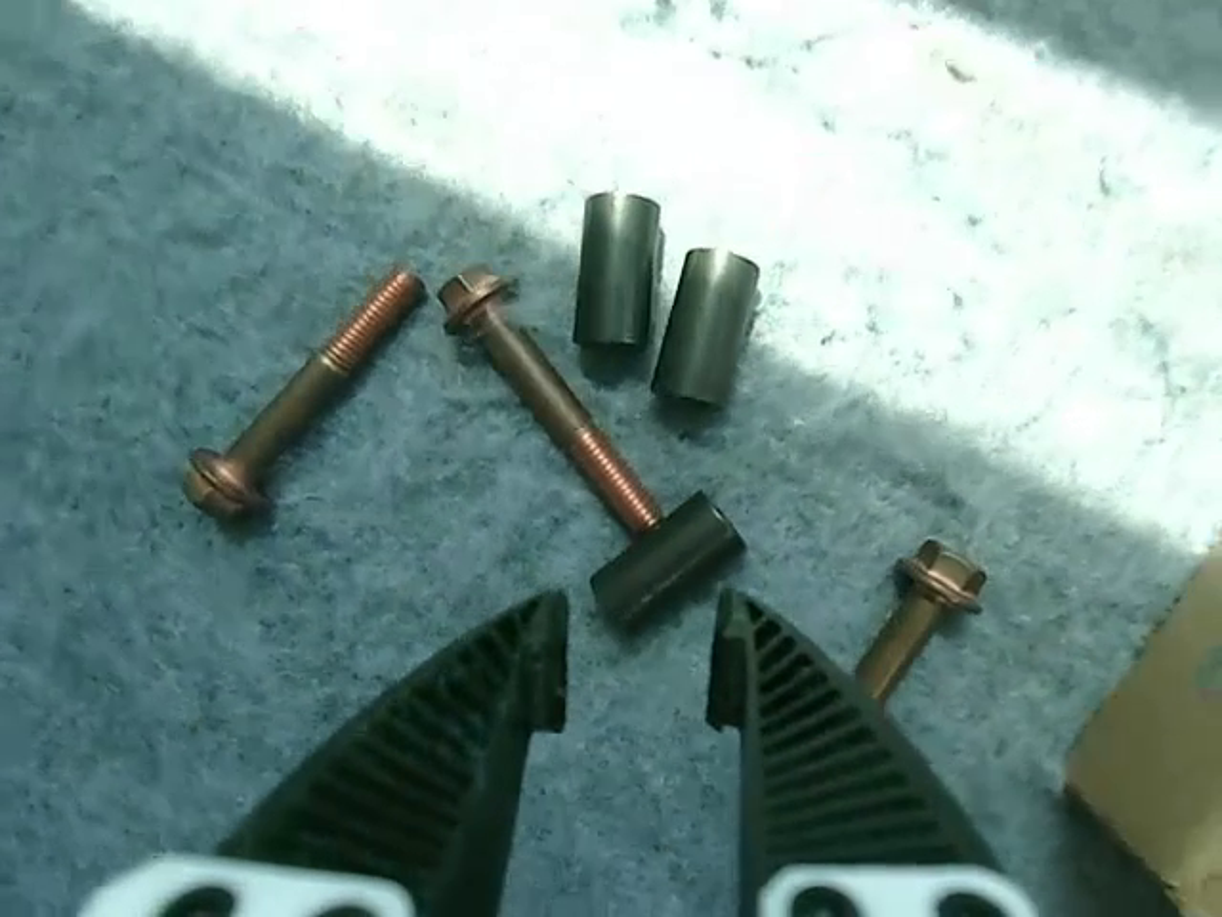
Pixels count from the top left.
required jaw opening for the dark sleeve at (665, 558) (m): 0.018
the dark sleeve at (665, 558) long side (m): 0.036
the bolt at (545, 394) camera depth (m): 0.202
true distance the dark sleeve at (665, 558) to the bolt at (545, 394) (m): 0.048
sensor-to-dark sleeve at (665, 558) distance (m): 0.194
